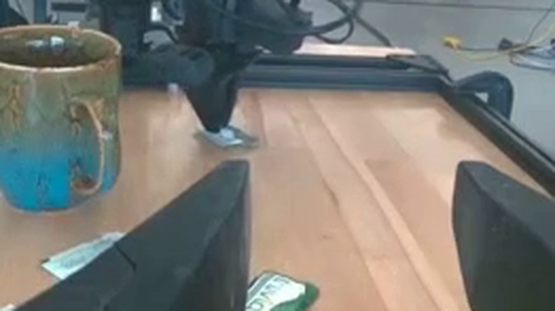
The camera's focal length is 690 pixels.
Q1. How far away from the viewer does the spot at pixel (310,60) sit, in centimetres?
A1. 82.9 cm

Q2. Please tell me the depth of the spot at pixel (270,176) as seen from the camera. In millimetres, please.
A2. 568 mm

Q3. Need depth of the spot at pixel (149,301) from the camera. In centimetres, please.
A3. 6.6 cm

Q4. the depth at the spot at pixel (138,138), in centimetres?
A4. 61.2 cm

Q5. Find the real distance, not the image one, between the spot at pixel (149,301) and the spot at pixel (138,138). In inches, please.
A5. 22.0 in

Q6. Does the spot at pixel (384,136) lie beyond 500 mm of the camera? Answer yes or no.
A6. Yes

